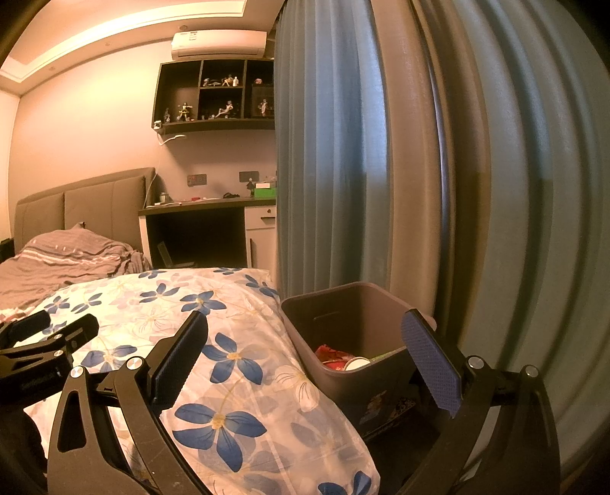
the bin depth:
27.6 cm.
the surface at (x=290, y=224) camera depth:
123.3 cm.
